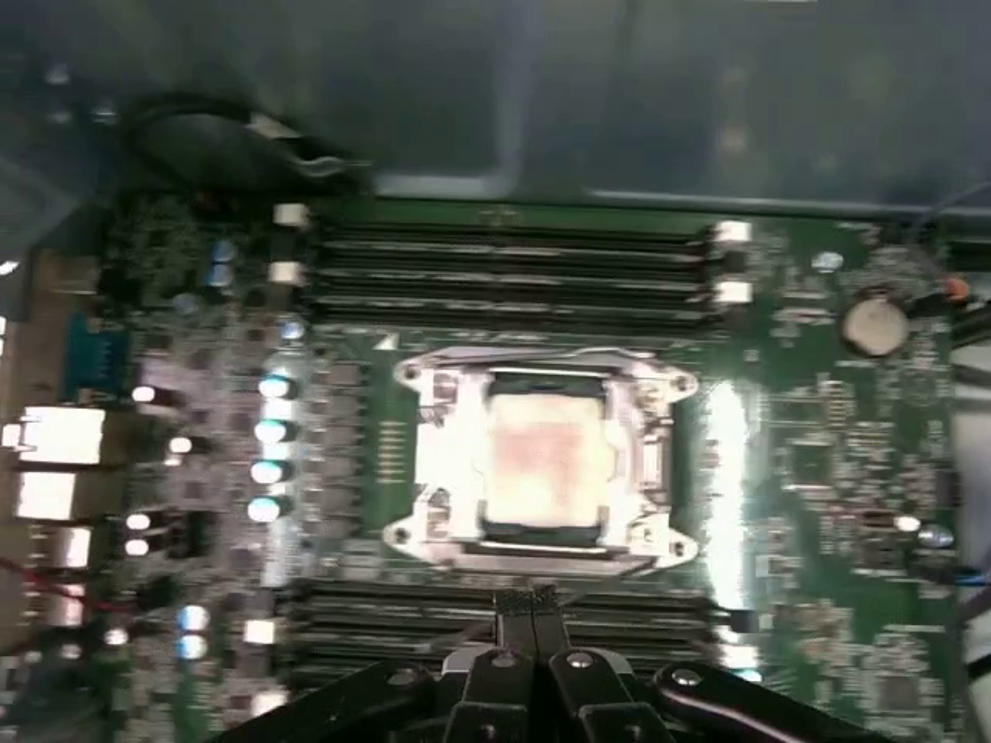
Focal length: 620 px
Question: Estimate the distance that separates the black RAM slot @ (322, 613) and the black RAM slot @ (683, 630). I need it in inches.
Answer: 4.7 in.

